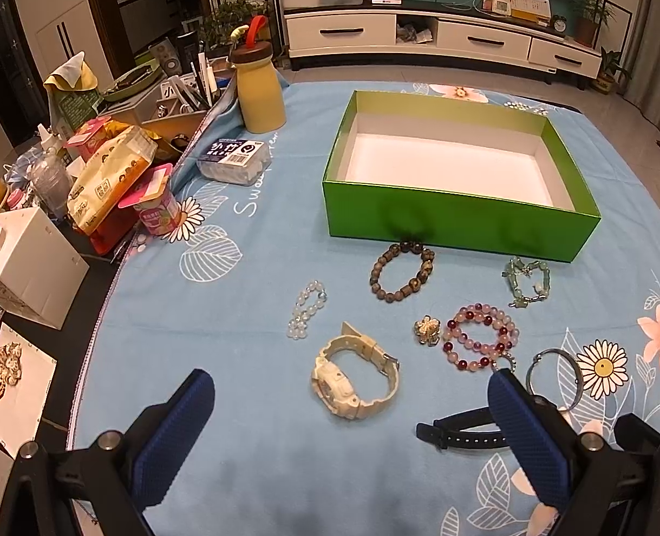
Looking at the spot at 89,358 and the spot at 208,31, the one further back is the spot at 208,31.
Looking at the spot at 334,379 and the spot at 295,1, the one further back is the spot at 295,1.
Looking at the spot at 421,286 and the spot at 411,379, the one further back is the spot at 421,286.
A string stretched from the spot at 411,379 to the spot at 483,501 would measure 119 millimetres.
